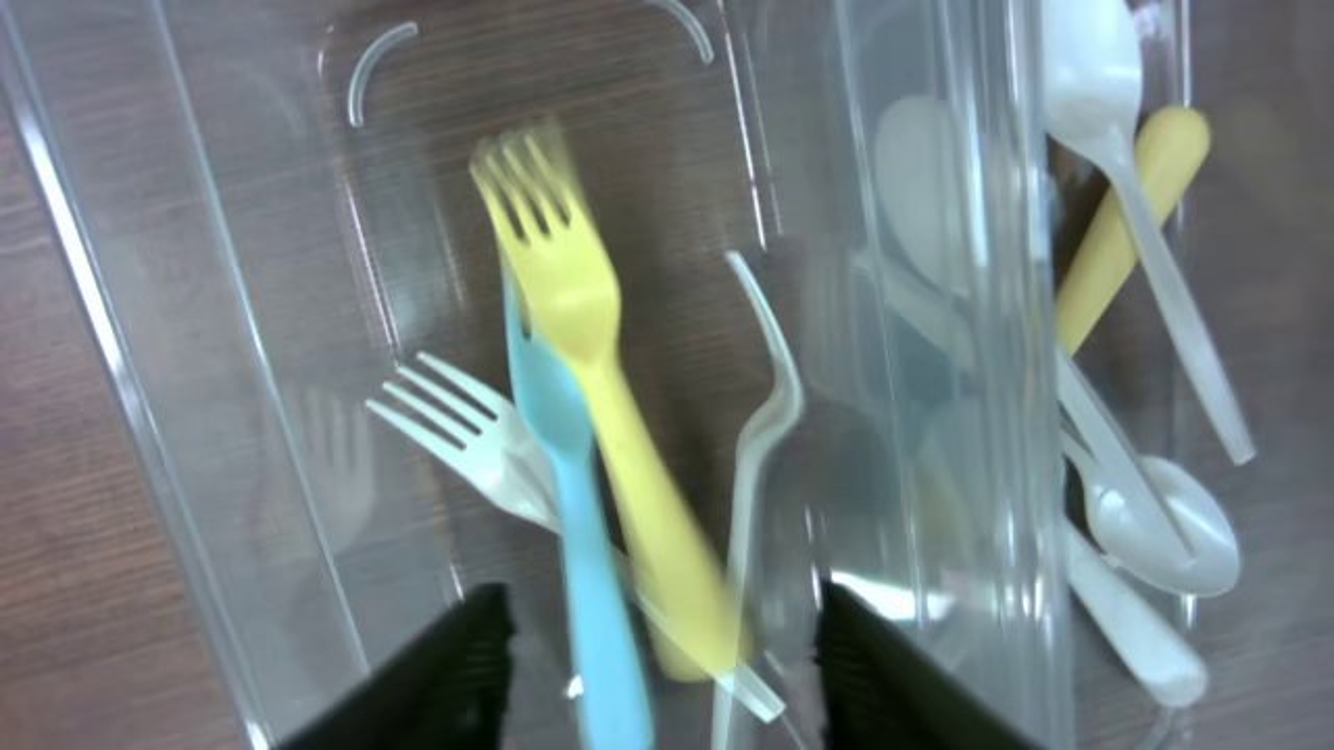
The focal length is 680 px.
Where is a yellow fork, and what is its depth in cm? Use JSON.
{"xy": [549, 240], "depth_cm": 18.1}
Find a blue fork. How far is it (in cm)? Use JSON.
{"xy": [595, 584], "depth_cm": 19.7}
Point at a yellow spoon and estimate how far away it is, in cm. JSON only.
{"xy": [1174, 134], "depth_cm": 19.4}
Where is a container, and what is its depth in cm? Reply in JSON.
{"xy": [276, 232], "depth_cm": 18.3}
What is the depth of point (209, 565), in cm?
19.8
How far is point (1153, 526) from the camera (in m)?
0.216
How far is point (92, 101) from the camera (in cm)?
17.2
